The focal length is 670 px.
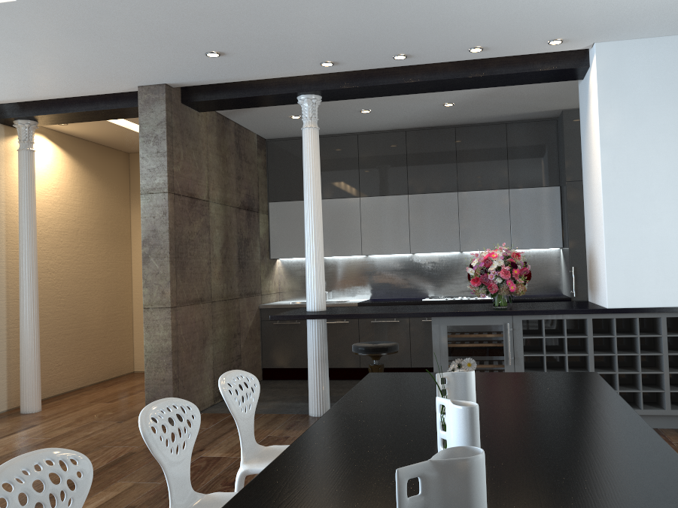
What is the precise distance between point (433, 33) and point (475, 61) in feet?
3.01

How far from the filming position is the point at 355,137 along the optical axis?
8262mm

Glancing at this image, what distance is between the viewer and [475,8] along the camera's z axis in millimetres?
4360

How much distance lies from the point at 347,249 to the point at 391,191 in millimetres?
900

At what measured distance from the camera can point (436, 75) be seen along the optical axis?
5.66 metres

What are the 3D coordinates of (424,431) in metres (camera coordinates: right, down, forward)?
(0.30, 0.62, 2.34)

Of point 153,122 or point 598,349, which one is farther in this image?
point 153,122

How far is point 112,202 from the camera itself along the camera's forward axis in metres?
8.76

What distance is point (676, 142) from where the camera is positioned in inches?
196

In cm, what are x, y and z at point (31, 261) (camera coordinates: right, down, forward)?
(-305, 7, 668)

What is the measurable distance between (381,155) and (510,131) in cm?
156

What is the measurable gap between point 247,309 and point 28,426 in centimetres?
254

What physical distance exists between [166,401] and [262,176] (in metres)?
5.98

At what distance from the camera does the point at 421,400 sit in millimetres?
2885

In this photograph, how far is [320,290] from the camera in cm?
601

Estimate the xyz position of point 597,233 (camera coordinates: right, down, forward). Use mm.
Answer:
(2104, -169, 5390)

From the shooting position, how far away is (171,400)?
2.61 meters

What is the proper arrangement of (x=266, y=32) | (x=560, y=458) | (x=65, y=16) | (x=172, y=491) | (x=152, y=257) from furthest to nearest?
(x=152, y=257) → (x=266, y=32) → (x=65, y=16) → (x=172, y=491) → (x=560, y=458)

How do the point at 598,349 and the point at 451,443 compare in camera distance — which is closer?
the point at 451,443

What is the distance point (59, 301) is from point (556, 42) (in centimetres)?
588

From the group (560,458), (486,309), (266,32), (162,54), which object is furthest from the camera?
(486,309)

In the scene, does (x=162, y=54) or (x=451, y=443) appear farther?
(x=162, y=54)

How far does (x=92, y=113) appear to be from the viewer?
255 inches
